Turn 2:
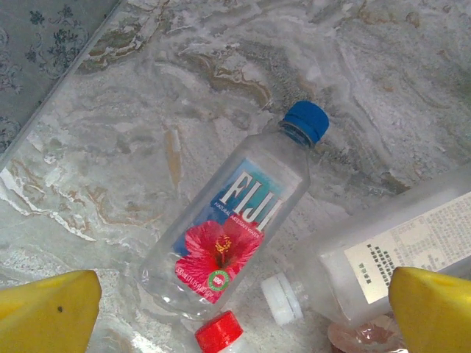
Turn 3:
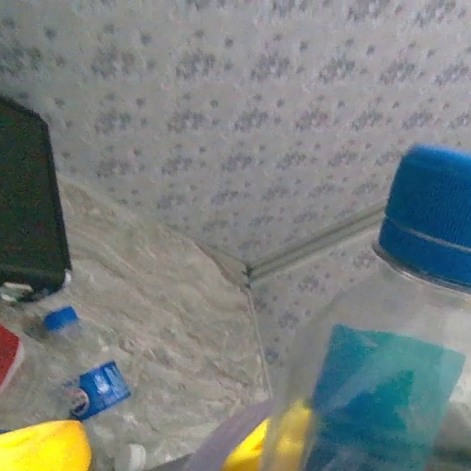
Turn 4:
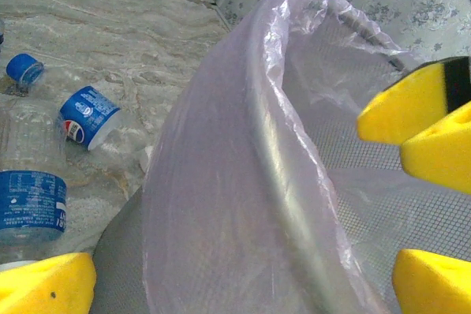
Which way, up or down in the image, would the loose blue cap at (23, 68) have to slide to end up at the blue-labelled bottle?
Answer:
down
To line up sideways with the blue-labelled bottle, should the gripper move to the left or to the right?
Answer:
left
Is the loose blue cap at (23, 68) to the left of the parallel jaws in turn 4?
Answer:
Yes.
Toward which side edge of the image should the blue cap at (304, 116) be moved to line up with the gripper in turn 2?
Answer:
left
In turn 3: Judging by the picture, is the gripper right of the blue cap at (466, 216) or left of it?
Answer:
left
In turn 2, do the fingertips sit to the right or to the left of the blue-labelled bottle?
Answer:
right
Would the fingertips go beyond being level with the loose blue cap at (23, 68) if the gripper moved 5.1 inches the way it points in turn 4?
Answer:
No.
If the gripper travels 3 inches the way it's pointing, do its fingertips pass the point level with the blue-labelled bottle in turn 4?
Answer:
No.
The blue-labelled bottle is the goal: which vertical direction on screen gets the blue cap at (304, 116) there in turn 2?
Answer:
down
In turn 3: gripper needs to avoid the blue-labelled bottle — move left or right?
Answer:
left
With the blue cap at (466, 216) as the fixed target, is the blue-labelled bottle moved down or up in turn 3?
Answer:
up
